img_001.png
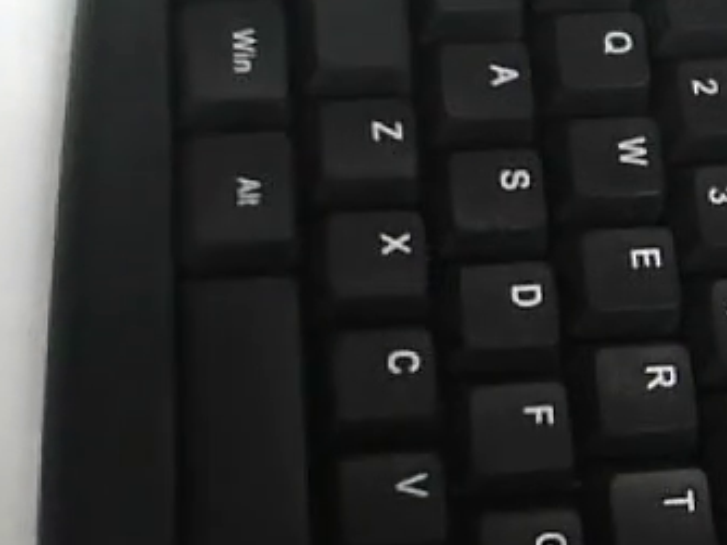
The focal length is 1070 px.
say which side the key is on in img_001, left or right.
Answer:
Left
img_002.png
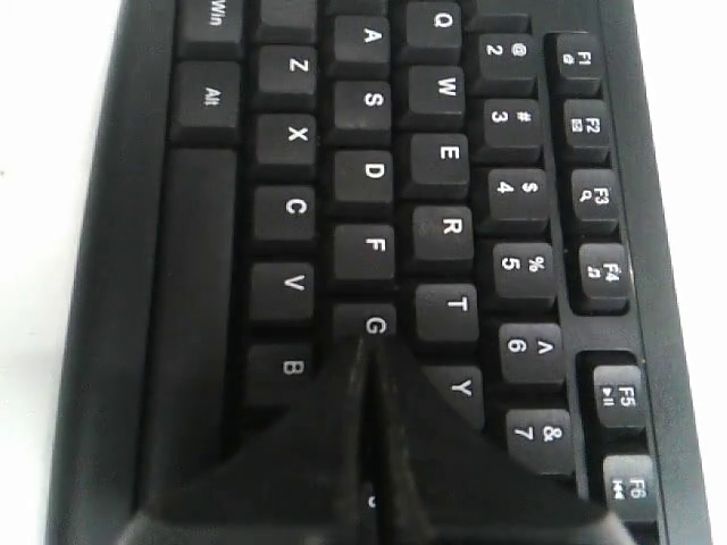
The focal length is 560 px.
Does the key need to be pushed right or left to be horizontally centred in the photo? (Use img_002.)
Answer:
Right
